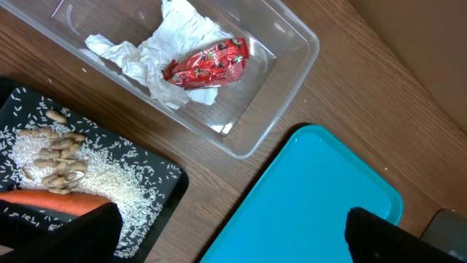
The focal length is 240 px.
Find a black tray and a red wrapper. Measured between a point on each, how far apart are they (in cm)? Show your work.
Black tray: pixel (160, 181), depth ≈ 36.2 cm
Red wrapper: pixel (208, 65), depth ≈ 30.5 cm
Offset across the image ≈ 18.0 cm
Depth offset = 36.2 − 30.5 = 5.7 cm
Distance = √(offset across the image² + depth offset²) = √(18.0² + 5.7²) = 18.9 cm
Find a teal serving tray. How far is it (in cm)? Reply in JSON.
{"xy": [320, 197], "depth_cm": 43.8}
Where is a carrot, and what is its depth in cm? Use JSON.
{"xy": [44, 201], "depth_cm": 31.3}
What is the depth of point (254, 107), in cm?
39.0
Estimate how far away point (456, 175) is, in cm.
52.1
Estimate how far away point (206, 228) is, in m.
0.39
